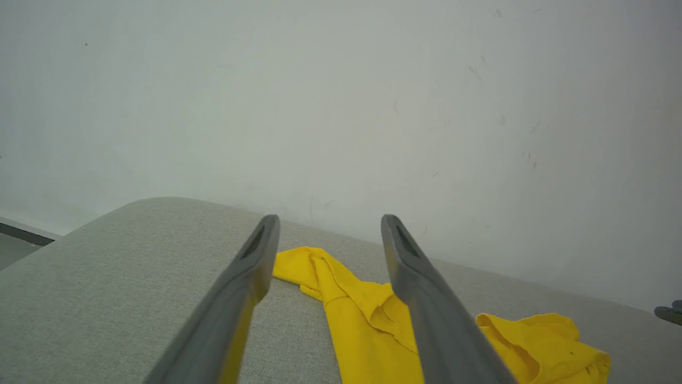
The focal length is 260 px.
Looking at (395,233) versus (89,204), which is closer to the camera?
(395,233)

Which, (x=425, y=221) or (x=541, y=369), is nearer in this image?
(x=541, y=369)

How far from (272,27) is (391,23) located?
0.211m

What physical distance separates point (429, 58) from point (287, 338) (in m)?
0.472

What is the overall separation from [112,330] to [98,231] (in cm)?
18.6

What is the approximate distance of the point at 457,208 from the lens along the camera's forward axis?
1.831 ft

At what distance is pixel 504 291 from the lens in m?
0.398

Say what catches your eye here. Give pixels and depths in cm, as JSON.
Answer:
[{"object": "garment", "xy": [367, 320], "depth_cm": 25.2}]

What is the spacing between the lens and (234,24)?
467mm

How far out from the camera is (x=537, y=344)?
9.73 inches

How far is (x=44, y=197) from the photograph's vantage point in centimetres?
65.7

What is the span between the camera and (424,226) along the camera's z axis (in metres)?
0.581

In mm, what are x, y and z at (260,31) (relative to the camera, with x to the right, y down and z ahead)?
(-141, -279, 468)

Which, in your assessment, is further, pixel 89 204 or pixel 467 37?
pixel 89 204

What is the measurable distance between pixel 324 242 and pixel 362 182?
0.185 metres

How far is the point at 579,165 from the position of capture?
1.628 feet

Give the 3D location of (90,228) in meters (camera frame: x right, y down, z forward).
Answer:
(-0.334, 0.057, 0.341)

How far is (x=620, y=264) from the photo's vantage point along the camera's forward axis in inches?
22.45
